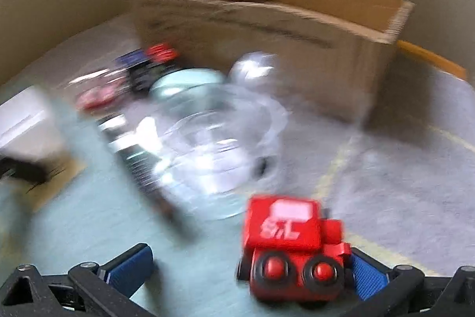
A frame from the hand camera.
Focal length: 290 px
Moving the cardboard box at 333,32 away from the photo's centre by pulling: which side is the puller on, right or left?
Right
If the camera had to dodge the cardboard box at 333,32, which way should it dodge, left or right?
Left
